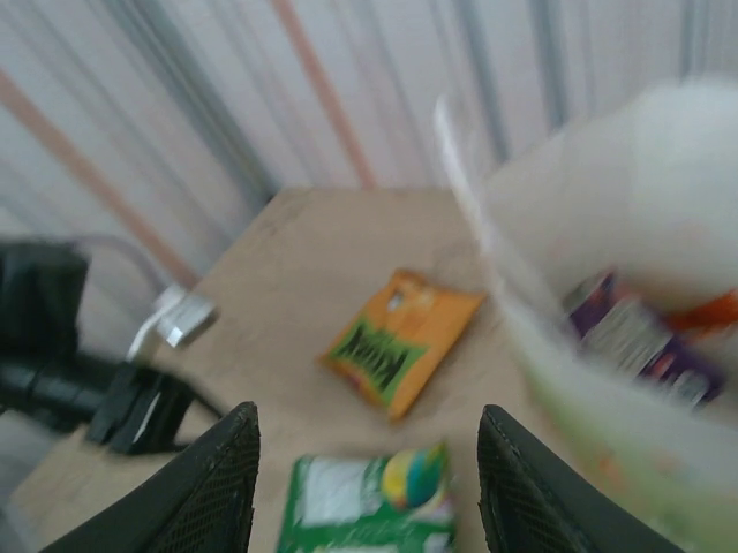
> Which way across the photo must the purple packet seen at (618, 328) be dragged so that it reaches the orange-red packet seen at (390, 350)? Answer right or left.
left
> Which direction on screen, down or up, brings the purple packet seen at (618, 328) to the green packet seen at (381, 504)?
down
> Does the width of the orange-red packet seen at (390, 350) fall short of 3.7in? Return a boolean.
false
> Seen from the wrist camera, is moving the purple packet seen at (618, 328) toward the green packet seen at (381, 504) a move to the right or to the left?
left
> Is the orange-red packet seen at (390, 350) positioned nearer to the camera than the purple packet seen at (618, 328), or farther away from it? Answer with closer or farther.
farther
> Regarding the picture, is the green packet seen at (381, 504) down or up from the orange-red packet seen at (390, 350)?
down
